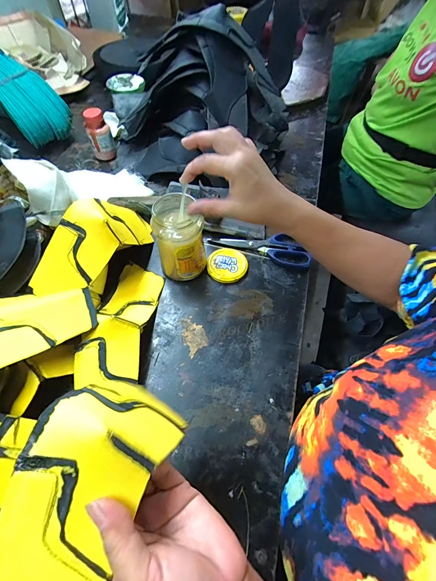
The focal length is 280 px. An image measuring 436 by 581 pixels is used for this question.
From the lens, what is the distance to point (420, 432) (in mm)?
195

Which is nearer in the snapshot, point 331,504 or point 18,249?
point 331,504

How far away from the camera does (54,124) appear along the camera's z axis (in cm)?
64.7

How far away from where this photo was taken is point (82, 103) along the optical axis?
2.744 feet

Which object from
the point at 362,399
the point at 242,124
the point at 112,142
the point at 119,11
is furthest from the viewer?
the point at 119,11

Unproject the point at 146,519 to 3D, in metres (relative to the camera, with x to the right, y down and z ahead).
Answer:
(-0.051, 0.165, 0.204)

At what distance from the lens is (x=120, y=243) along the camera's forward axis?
407mm

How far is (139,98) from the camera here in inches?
24.43

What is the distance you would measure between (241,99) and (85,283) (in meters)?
0.46

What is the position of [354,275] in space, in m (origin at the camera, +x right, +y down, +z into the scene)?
(0.185, -0.020, 0.383)

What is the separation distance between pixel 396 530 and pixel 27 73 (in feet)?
3.18

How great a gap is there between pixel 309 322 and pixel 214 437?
1060 mm

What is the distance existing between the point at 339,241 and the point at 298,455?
0.26 meters

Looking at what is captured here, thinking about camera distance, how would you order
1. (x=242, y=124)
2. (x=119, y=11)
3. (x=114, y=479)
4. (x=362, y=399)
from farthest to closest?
(x=119, y=11), (x=242, y=124), (x=362, y=399), (x=114, y=479)

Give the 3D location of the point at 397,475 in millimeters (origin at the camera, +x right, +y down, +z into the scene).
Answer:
(124, 128, 197)

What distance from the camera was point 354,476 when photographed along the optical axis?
22.6 centimetres

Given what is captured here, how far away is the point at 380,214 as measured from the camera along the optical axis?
2.798ft

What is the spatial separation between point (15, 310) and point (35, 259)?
11.4cm

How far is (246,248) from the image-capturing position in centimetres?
52.8

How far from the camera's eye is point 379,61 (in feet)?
6.37

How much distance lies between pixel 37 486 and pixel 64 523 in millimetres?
31

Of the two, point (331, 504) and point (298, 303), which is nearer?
point (331, 504)

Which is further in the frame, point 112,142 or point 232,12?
point 232,12
